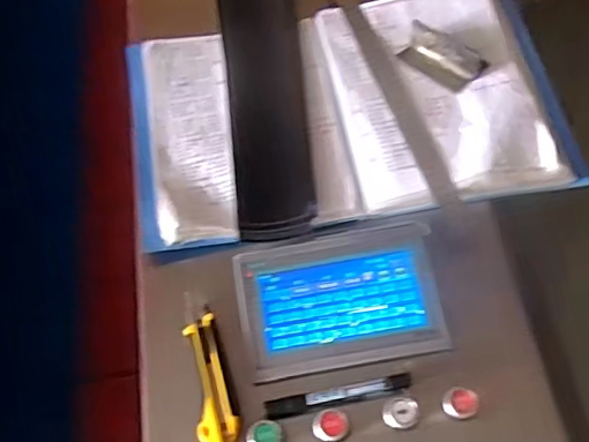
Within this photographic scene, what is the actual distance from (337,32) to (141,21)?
26.3cm

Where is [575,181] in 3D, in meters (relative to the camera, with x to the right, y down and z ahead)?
(0.300, -0.041, 0.709)

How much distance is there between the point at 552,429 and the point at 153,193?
0.473m

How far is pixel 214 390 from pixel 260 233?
177 millimetres

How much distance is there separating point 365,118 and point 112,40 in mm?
362

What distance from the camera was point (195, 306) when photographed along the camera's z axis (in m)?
0.662

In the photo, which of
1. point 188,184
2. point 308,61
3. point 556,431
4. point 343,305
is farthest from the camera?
point 308,61

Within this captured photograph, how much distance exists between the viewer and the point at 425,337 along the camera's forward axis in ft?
2.079

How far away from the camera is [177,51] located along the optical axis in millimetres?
860

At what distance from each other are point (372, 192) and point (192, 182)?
0.639 ft

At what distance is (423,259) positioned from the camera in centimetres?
68.2

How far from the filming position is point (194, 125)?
0.797m

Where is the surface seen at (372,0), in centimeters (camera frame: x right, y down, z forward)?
(10.0, -27.2, 87.8)

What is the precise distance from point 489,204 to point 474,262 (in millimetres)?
62

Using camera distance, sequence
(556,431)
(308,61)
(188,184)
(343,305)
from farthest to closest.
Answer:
(308,61), (188,184), (343,305), (556,431)

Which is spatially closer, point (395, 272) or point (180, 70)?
point (395, 272)

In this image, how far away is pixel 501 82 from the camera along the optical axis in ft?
2.540

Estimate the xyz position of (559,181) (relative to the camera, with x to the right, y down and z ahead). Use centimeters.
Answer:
(27.9, -4.0, 69.9)

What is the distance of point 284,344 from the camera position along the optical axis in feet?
2.069

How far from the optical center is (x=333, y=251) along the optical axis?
69.6cm

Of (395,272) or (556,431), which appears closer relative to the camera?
(556,431)

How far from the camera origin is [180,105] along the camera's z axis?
2.679ft

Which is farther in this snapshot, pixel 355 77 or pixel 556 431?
pixel 355 77
